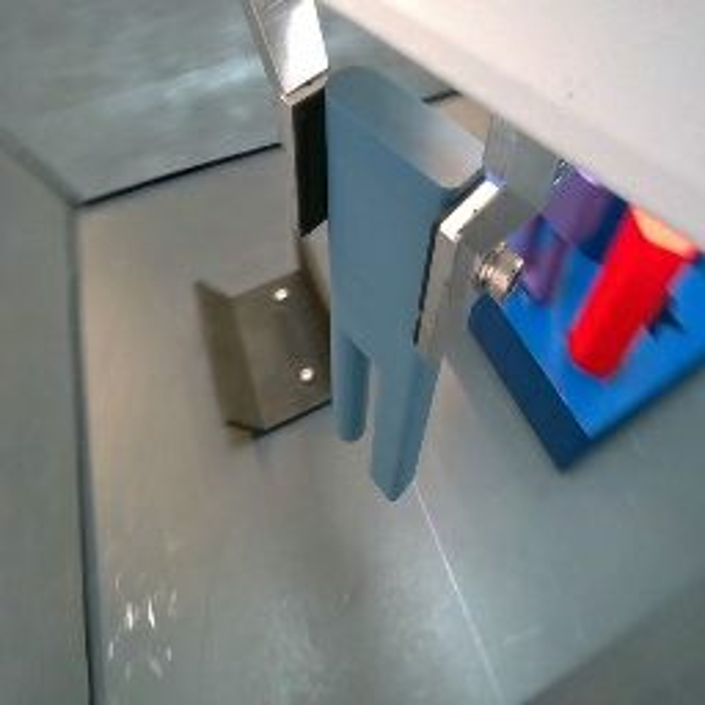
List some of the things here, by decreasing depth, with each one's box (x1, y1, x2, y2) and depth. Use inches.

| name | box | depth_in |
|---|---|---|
| dark metal bracket | [196, 267, 330, 432] | 15.8 |
| blue board | [471, 251, 705, 468] | 13.7 |
| purple block | [515, 171, 625, 303] | 11.6 |
| red block | [567, 207, 699, 377] | 10.9 |

